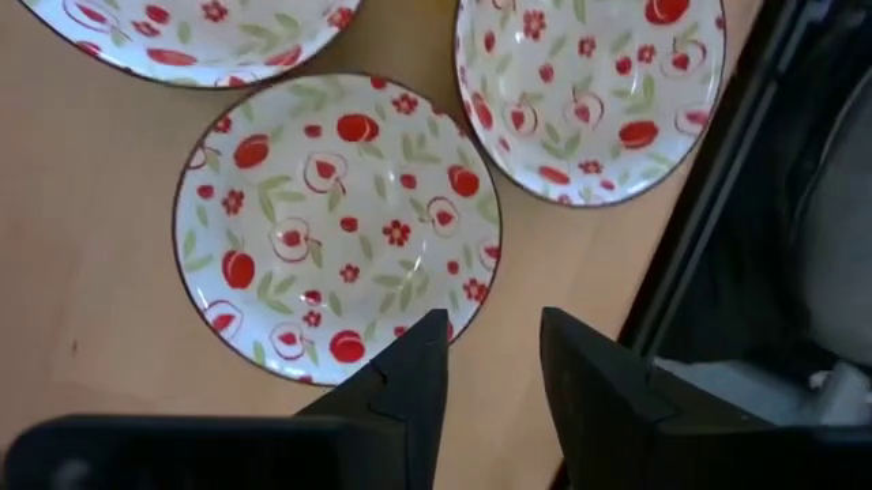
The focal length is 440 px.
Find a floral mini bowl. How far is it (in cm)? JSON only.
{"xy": [337, 225], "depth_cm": 21.4}
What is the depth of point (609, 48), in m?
0.214
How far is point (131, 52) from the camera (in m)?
0.151
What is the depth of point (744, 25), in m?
0.258
